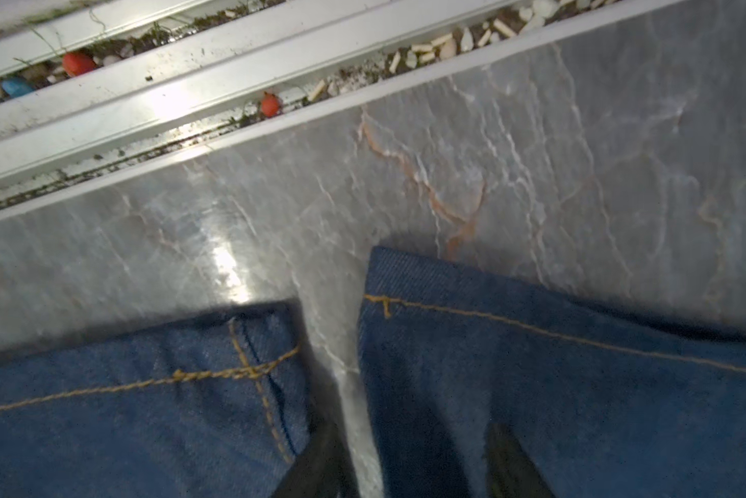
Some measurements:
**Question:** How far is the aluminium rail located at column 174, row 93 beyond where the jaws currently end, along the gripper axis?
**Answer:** 5.5 cm

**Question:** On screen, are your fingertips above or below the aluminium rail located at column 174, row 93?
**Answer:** below

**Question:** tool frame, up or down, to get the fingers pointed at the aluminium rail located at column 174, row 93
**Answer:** up

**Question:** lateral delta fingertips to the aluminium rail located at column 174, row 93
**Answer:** left: 7.0 cm

